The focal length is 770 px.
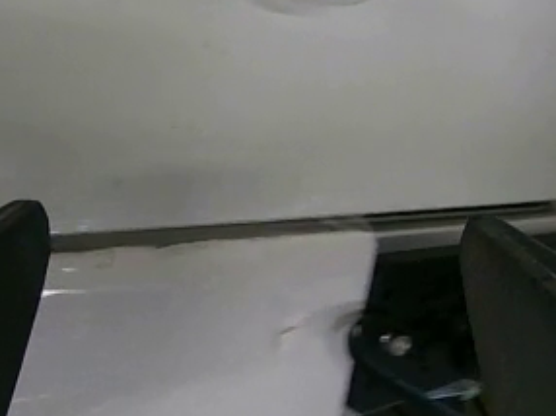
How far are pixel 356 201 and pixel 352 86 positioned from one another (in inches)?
1.94

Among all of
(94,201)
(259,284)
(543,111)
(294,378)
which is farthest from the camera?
(543,111)

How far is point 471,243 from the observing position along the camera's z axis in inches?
5.65

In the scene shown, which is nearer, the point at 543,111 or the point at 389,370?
the point at 389,370

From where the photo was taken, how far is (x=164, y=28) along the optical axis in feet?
0.760

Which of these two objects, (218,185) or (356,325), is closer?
(218,185)

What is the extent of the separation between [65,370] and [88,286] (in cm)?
2.7

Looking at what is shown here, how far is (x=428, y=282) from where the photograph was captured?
347 millimetres

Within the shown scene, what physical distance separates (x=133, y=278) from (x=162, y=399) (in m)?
0.049

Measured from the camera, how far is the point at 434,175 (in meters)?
0.352

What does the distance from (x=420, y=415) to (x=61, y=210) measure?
243mm

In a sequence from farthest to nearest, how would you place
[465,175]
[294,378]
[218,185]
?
[465,175] > [294,378] > [218,185]

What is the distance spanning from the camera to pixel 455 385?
368mm

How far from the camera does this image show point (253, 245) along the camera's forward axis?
27.7 centimetres

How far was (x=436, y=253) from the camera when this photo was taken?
35.1 centimetres

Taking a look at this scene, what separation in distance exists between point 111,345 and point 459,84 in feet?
0.648

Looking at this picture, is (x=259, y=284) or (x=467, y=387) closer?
(x=259, y=284)

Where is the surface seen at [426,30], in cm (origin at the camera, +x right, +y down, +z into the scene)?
(6.4, -7.6, 32.1)

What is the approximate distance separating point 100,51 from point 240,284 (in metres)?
0.101

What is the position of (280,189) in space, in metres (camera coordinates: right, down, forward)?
(0.001, -0.007, 0.286)

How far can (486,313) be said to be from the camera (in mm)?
133

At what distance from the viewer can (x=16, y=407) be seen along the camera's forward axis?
9.04 inches

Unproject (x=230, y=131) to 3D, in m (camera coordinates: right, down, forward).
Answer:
(-0.016, -0.027, 0.261)
